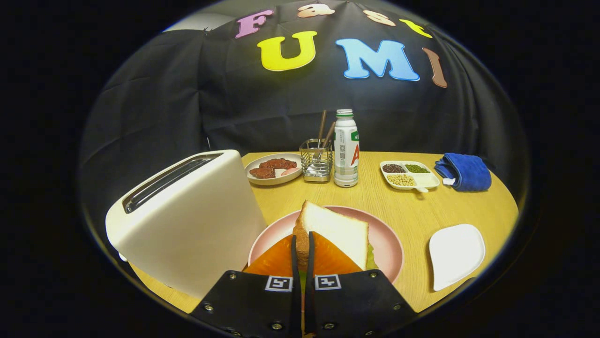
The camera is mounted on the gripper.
Question: For a two-finger grasp, how wide is the milk bottle (cm)? Tell me briefly.
Answer: Around 5.8 centimeters, I'd say.

Question: What depth does the camera see the white toaster at (cm)? Tell me briefly.
Answer: Depth: 11.3 centimeters.

Question: Next: the milk bottle or the metal holder, which is closer to the camera? Tell me briefly.
Answer: The milk bottle, by the look of it.

Question: Along the viewing direction, how far away is the round wooden table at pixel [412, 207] (cm)? Tell me briefly.
Answer: About 26.8 centimeters.

Question: Along the viewing direction, how far away is the pink plate (cm)? Tell me briefly.
Answer: Maybe 18.6 centimeters.

